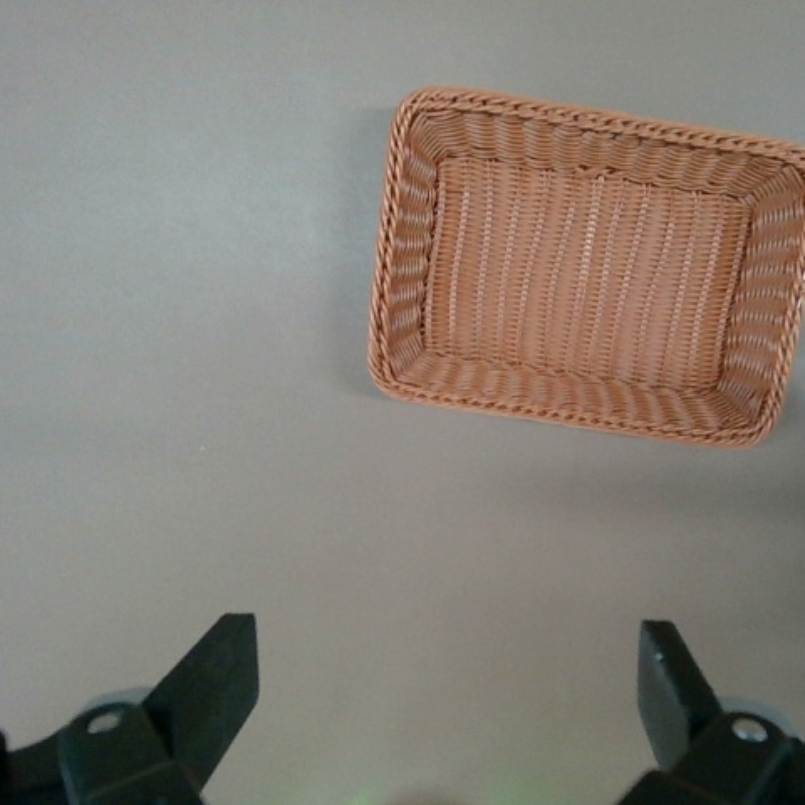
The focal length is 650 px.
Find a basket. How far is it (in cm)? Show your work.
Location: (597, 269)
Opposite edges: (379, 235), (803, 300)
Span in the image = √((803 − 379)² + (300 − 235)²) = 429 px
True span ≈ 34.5 cm
Depth = focal length × true span / span in the image = 650 × 34.5 / 429 = 52.3 cm
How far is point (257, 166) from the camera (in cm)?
56.1
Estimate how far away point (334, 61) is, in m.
0.545
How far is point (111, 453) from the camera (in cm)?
60.5
